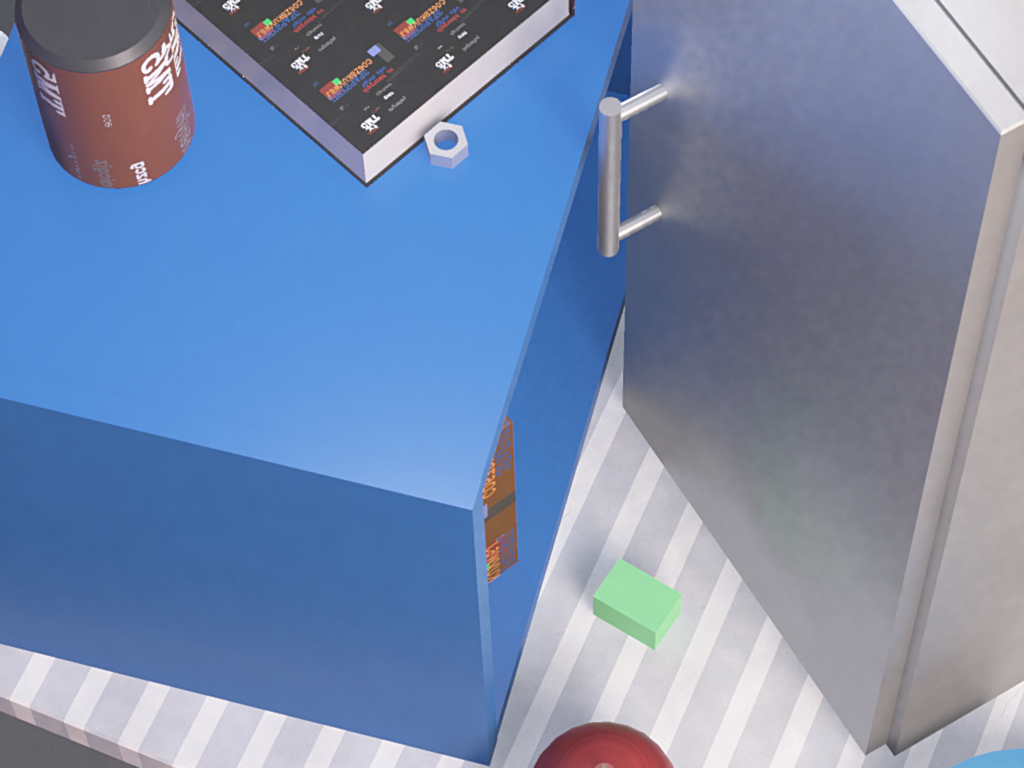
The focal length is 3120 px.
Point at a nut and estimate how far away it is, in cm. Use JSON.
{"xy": [446, 135], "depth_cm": 154.7}
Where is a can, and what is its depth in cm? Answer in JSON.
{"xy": [109, 86], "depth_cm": 145.8}
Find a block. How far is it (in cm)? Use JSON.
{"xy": [637, 604], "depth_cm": 175.8}
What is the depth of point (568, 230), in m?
1.885
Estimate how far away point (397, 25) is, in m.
1.546
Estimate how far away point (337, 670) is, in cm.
167.5
